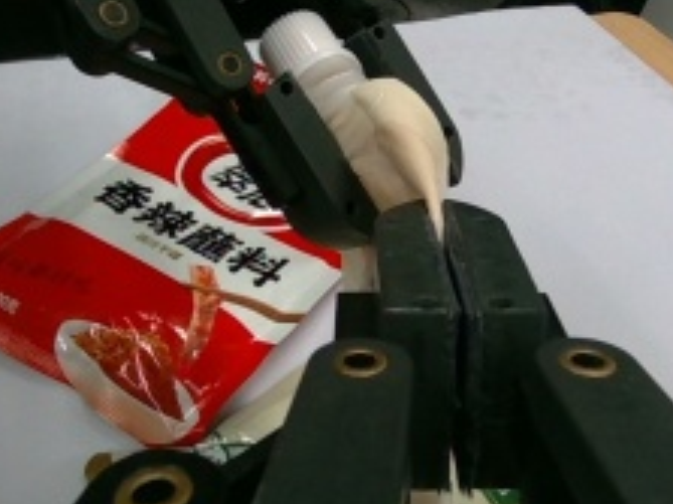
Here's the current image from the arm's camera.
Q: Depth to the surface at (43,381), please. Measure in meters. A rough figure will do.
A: 0.29
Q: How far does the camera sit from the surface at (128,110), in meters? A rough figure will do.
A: 0.41
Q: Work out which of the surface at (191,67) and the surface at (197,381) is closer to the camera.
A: surface at (191,67)
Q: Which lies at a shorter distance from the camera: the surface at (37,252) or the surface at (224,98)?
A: surface at (224,98)
